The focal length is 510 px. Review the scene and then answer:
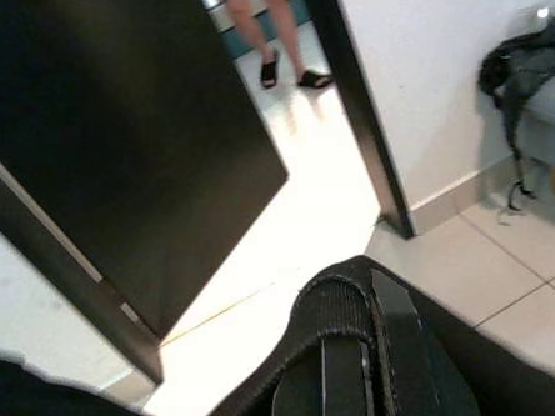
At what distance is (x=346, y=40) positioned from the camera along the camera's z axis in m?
1.045

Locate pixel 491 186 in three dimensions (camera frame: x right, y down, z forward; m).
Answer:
(0.576, -0.058, 1.321)

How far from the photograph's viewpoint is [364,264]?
0.362 feet

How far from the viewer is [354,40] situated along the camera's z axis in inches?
41.33

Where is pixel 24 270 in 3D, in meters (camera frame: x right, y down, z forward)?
(-0.524, 0.130, 1.092)

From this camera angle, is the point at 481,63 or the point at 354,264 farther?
the point at 481,63

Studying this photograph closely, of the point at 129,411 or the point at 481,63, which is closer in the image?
the point at 129,411

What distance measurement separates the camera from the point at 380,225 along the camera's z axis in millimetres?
1420

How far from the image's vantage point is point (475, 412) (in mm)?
66

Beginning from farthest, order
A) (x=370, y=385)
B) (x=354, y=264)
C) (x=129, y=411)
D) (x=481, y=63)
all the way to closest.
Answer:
(x=481, y=63)
(x=129, y=411)
(x=354, y=264)
(x=370, y=385)

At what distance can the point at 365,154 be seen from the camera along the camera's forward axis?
1.278 metres

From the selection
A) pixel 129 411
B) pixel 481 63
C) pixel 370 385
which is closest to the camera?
pixel 370 385

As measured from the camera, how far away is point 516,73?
1.024 m

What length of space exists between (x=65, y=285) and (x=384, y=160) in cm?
77.2

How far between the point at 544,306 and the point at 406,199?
41.5 centimetres

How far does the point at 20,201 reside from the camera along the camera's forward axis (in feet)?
3.701

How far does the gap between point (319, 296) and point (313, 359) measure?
1.7 cm

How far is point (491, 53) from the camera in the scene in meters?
1.139

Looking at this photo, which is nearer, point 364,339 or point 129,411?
point 364,339

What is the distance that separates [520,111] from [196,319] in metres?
0.987

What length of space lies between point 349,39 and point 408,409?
105.5 centimetres

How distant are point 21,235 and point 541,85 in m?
1.117

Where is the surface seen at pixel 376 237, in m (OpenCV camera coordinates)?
(0.277, 0.083, 1.389)
